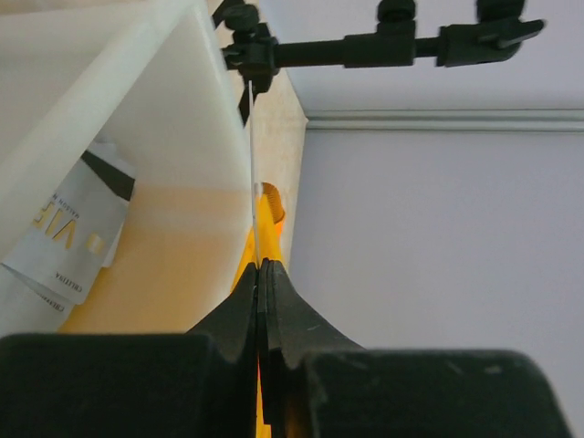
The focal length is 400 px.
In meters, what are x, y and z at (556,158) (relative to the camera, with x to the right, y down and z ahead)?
(0.402, -0.093, 0.625)

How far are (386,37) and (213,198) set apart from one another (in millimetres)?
132

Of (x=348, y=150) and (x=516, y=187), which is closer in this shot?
(x=516, y=187)

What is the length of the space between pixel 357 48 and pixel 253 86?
0.221 ft

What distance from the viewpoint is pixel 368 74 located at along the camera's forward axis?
0.572 m

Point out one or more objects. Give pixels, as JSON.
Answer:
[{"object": "thin credit card", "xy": [252, 164]}]

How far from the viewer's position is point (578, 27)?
1.455 feet

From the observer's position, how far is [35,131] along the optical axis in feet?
0.278

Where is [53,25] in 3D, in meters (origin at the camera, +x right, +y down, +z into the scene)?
(-0.076, -0.062, 0.119)

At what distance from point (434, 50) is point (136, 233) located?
0.191 metres

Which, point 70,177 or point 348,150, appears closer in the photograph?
point 70,177

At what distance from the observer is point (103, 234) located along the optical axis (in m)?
0.189

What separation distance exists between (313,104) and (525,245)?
396 mm

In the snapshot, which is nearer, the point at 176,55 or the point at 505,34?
the point at 176,55

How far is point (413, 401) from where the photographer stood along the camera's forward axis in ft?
0.104

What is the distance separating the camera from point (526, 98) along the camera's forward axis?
590 mm

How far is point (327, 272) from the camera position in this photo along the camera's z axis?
669 mm

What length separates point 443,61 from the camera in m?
0.220
